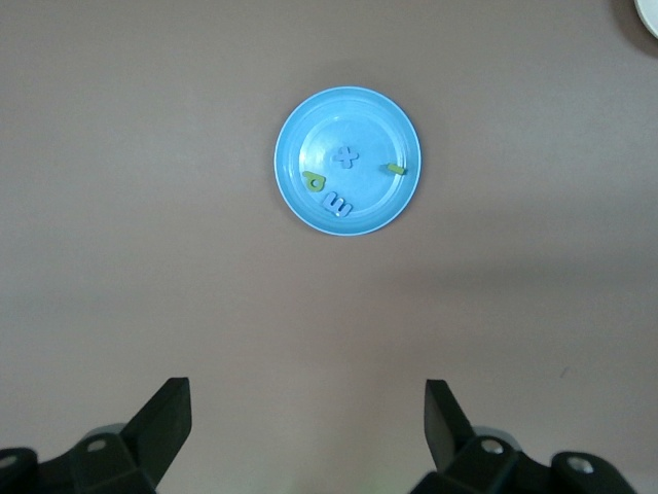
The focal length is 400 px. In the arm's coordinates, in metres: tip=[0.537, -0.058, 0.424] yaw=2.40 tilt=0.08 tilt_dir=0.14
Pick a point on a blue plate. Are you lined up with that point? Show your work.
Blue plate: pixel (348, 148)
Going straight down, the gripper lands at: (340, 250)
Error right in the image ~ 0.016 m
Error up in the image ~ 0.144 m
Image right, in the arm's axes = (cos(yaw), sin(yaw)) = (cos(2.40), sin(2.40)) = (-0.737, 0.675)
Image up, in the arm's axes = (-sin(yaw), cos(yaw)) = (-0.675, -0.737)
Move = error right * image right + error up * image up = 0.016 * (-0.737, 0.675) + 0.144 * (-0.675, -0.737) = (-0.109, -0.095) m
Goal = tip + move = (0.537, -0.058) + (-0.109, -0.095) = (0.428, -0.153) m
Distance to move = sqrt((-0.109)**2 + (-0.095)**2) = 0.145 m
Lined up (within 0.02 m)? 0.145 >= 0.02, so no
